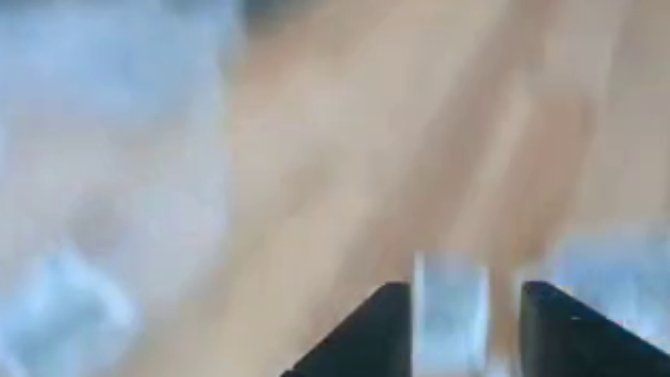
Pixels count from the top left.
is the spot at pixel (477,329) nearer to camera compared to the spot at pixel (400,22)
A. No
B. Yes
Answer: B
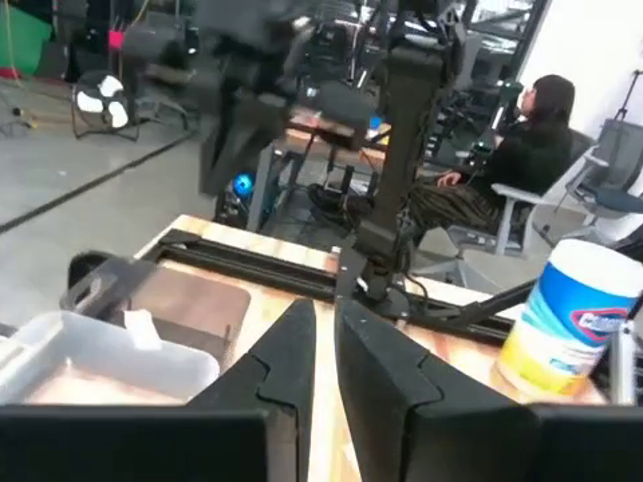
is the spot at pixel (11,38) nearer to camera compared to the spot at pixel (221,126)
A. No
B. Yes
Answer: A
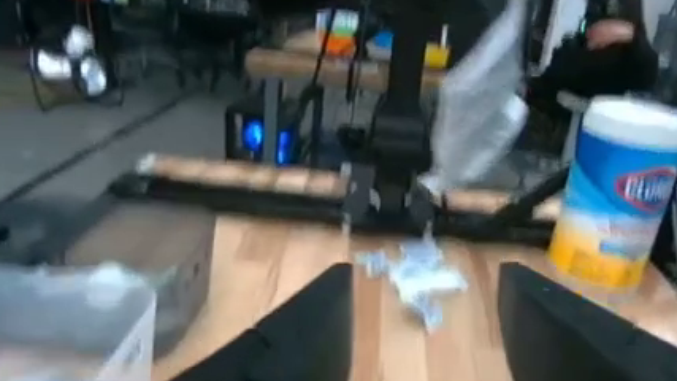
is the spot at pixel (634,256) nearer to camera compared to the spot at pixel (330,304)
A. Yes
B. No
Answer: B
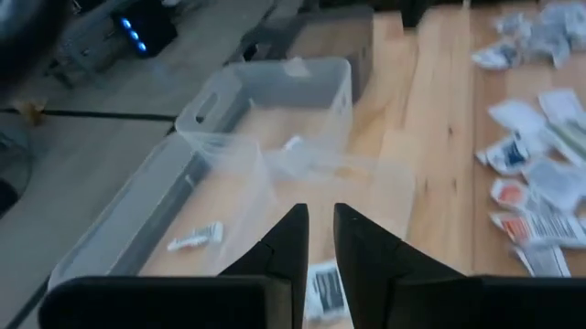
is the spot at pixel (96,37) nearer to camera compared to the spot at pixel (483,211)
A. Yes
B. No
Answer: B
